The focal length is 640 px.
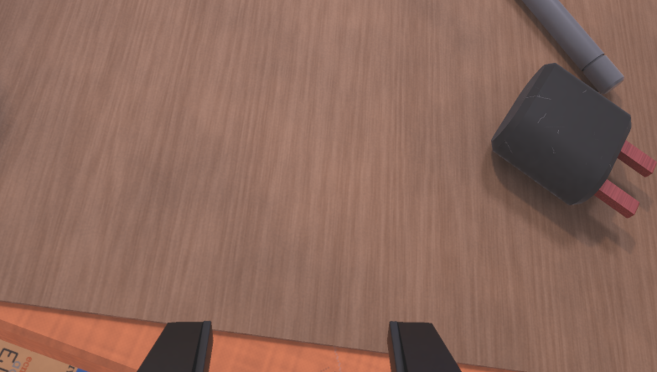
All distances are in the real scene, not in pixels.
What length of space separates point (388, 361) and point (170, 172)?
93 mm

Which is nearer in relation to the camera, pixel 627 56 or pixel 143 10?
pixel 143 10

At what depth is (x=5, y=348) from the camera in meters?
0.879

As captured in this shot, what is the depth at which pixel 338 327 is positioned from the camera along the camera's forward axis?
201mm

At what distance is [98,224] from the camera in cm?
19.6

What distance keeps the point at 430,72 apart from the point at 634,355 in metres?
0.127

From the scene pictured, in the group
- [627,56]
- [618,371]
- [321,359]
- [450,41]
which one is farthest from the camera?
[627,56]

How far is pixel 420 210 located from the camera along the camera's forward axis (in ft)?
0.744

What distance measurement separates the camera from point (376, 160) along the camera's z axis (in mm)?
231

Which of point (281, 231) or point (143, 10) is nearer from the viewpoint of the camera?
point (281, 231)

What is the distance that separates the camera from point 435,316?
211 millimetres

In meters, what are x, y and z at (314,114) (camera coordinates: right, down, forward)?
(-0.005, -0.026, 0.232)

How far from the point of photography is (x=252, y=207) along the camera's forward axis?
0.211 m

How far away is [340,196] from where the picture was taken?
221 mm

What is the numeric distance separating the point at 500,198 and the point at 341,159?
6.2cm

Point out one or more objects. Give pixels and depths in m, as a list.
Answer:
- charger (570, 140): 0.227 m

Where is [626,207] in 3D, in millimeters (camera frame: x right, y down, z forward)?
(108, 8, 233)

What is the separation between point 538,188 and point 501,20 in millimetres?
81
